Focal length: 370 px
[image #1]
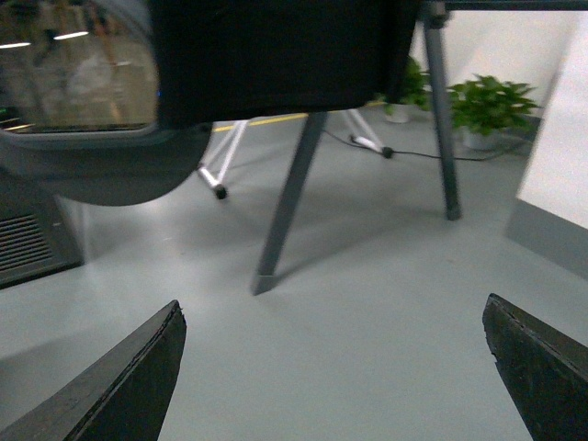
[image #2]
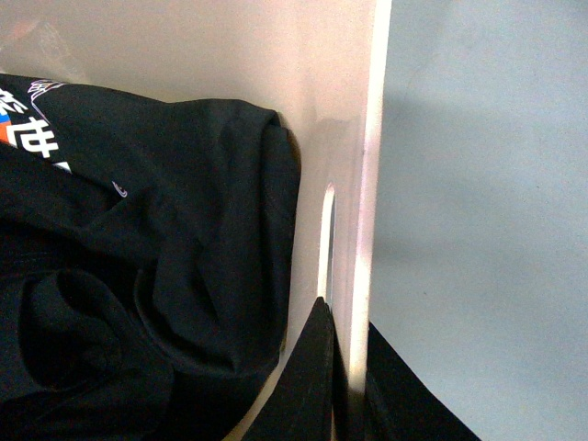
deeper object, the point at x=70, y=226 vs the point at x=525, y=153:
The point at x=525, y=153
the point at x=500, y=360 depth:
35.3 cm
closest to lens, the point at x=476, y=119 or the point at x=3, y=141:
The point at x=3, y=141
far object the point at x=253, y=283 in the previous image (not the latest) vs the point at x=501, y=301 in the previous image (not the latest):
The point at x=253, y=283 in the previous image (not the latest)
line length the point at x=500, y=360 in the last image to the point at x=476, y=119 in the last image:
24.3 cm
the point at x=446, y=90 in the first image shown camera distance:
95.8 cm
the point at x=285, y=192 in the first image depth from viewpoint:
77.5 cm
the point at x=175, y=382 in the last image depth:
22.7 cm
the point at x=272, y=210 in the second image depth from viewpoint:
20.9 cm
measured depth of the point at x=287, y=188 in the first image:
77.0 cm
